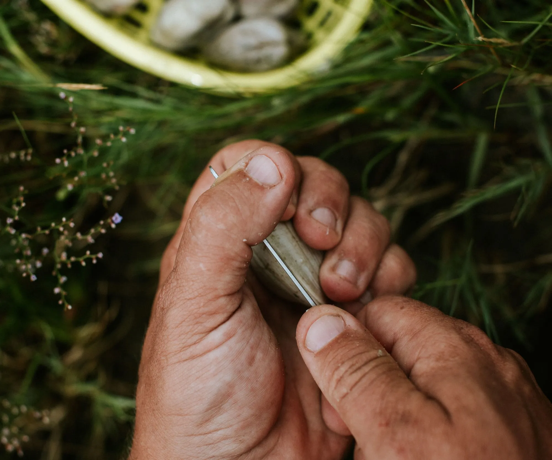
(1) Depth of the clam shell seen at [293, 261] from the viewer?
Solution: Measured from the camera, the clam shell seen at [293, 261] is 22.8 centimeters away.
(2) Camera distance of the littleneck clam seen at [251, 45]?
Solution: The littleneck clam seen at [251, 45] sits 33.0 centimeters from the camera.
